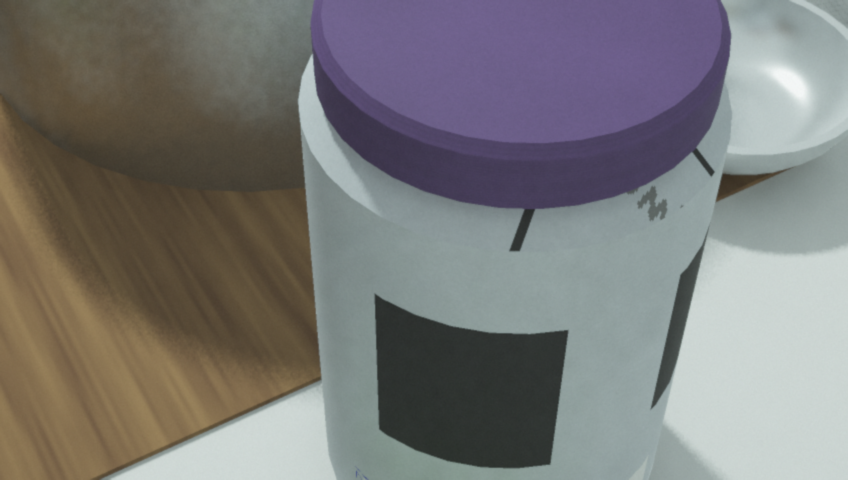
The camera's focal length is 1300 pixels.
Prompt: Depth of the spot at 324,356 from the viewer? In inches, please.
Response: It's roughly 11.2 inches from the lens.

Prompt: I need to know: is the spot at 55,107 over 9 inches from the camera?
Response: Yes.

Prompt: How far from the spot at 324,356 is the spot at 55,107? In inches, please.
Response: Straight line: 6.0 inches.

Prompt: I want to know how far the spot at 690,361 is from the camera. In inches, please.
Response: It's roughly 13.8 inches from the lens.

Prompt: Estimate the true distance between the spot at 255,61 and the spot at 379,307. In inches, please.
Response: Just about 5.2 inches.

